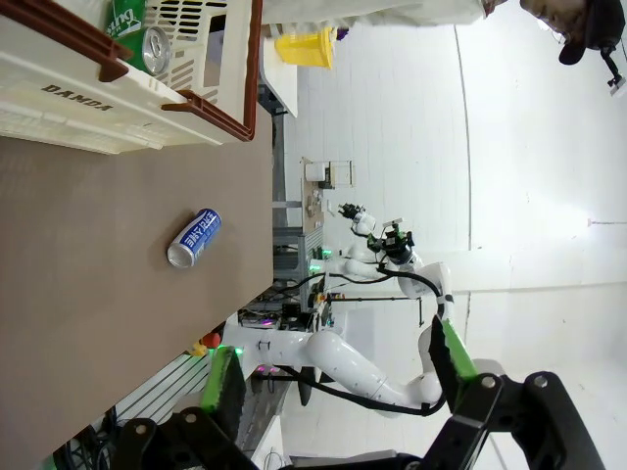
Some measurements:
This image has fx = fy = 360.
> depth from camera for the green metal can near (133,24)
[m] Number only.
0.34
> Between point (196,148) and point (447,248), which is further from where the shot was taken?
point (447,248)
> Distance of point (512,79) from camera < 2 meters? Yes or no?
No
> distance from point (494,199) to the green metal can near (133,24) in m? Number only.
4.39
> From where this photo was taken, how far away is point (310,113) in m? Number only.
4.35
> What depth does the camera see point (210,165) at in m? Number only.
0.72
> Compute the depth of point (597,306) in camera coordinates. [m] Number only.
3.71
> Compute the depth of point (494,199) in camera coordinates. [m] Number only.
3.98
